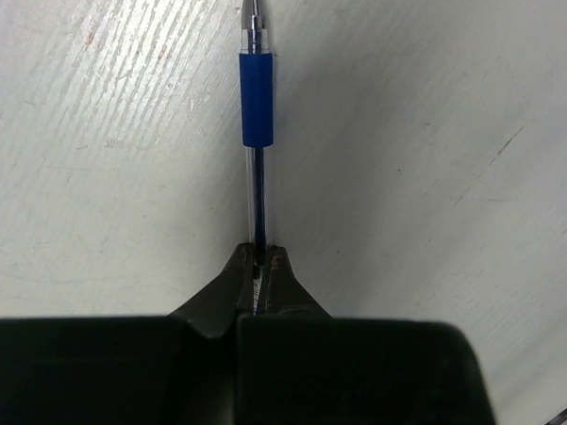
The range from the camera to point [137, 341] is 3.3 cm.
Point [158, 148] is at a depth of 12.5 cm.
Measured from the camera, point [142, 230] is 13.8 cm away.
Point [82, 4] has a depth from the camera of 10.4 cm.
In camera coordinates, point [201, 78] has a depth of 11.6 cm.
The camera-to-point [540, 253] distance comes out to 16.2 cm.
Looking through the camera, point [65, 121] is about 11.8 cm away.
